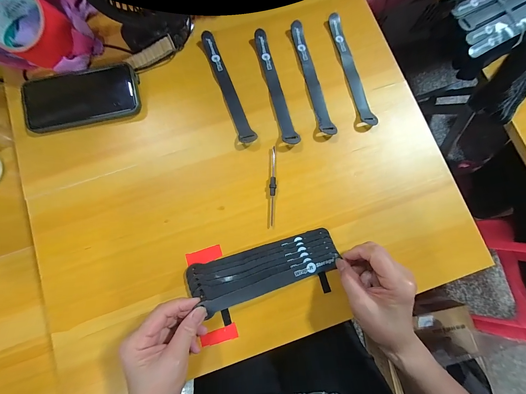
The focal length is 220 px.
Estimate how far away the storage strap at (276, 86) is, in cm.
34.1
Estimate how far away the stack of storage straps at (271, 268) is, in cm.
29.3
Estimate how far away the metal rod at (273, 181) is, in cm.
31.7
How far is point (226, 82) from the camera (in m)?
0.337
